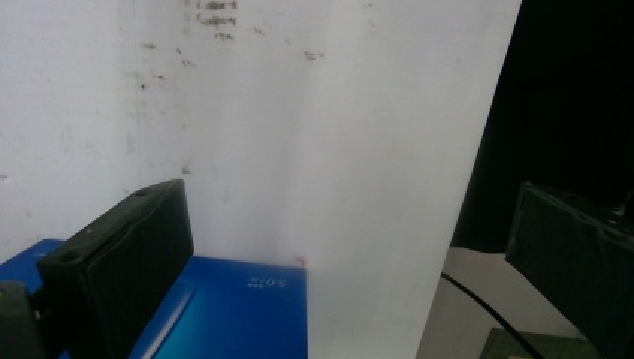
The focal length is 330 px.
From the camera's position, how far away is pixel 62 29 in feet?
0.802

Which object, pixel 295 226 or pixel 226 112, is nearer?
pixel 226 112

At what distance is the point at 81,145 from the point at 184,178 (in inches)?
3.45

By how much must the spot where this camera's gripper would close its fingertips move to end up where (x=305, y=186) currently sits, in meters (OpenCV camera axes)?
(-0.020, -0.002, 0.181)

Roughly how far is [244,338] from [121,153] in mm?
184

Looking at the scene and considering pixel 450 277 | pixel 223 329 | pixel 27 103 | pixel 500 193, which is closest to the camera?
pixel 223 329

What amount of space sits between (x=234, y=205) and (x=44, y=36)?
19.4 cm

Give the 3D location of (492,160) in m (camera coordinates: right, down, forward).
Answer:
(0.228, -0.025, 0.421)

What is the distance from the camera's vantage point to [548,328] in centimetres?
128.5

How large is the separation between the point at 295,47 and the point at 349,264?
8.09 inches

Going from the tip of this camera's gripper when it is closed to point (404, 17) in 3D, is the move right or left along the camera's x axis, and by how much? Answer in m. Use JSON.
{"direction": "right", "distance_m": 0.060}

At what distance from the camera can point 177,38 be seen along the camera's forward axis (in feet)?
0.823

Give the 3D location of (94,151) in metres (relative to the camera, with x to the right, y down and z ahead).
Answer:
(-0.189, -0.024, 0.274)

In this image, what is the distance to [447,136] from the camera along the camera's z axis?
0.947 feet

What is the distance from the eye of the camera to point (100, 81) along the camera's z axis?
25.7cm

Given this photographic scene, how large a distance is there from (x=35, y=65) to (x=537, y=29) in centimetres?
51.7

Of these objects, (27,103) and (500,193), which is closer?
(27,103)

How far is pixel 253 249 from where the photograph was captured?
310 millimetres

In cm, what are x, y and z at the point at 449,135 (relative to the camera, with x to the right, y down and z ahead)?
(11.7, -4.0, 28.8)

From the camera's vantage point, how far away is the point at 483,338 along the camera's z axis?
1.296 meters

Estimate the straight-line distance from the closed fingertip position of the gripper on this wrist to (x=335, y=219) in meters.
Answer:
0.195

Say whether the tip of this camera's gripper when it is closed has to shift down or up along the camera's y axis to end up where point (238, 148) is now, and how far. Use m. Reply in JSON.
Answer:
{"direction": "up", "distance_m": 0.034}

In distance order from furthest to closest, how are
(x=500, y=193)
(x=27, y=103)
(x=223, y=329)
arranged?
(x=500, y=193) > (x=27, y=103) > (x=223, y=329)

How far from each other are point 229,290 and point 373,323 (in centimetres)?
16.6

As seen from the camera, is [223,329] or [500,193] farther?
[500,193]

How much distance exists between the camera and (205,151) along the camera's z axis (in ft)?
0.916

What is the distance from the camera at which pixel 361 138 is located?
0.284m
